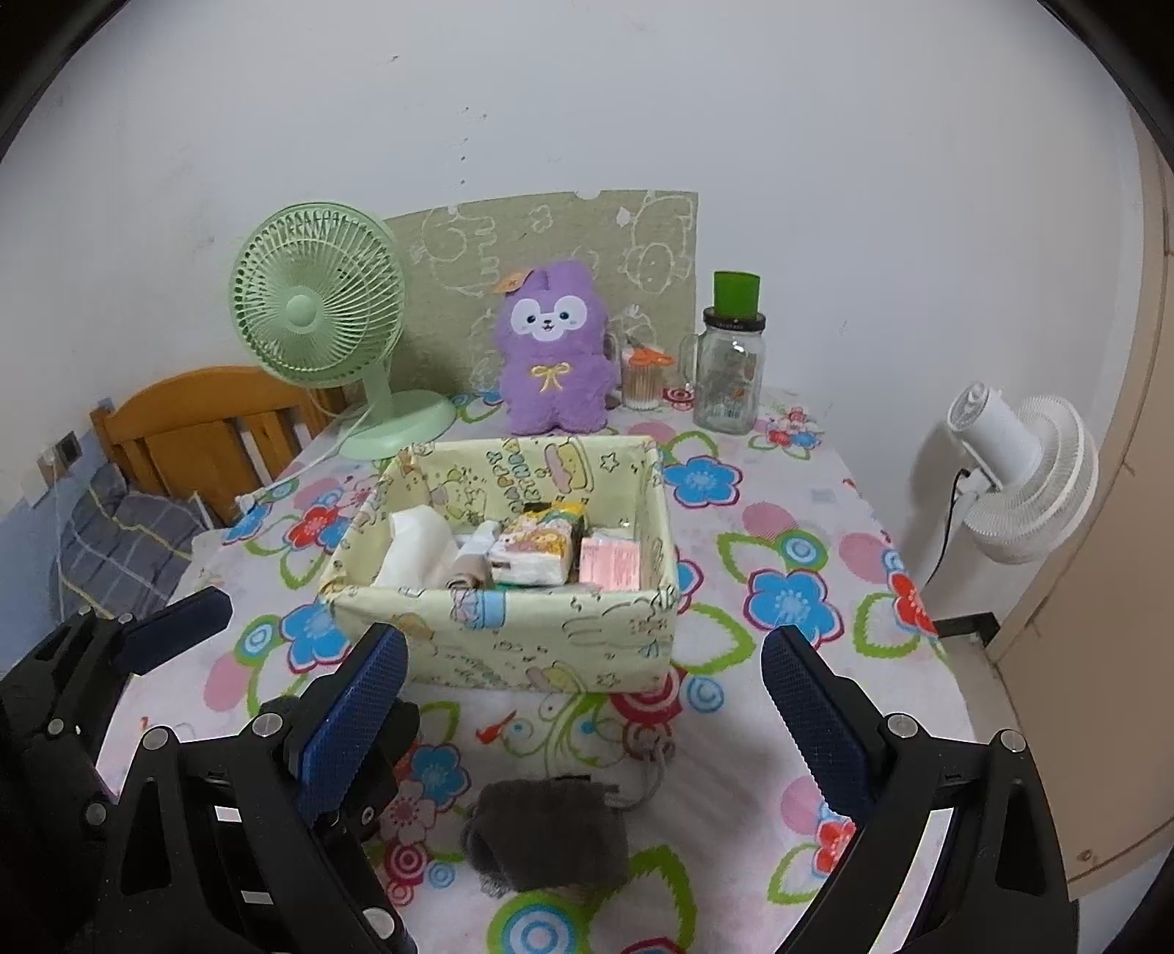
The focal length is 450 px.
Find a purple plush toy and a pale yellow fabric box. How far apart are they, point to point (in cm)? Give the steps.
Purple plush toy: pixel (556, 376), depth: about 49.9 cm
Pale yellow fabric box: pixel (564, 641), depth: about 22.5 cm
Difference in the image plane: about 21.6 cm
Depth difference = 49.9 - 22.5 = 27.4 cm
Total distance = sqrt(difference in the image plane^2 + depth difference^2) = sqrt(21.6^2 + 27.4^2) = 34.9 cm
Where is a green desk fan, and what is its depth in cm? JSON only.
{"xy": [315, 276], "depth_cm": 34.4}
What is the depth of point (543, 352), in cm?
49.5
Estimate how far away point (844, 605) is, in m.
0.301
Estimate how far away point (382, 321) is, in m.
0.411
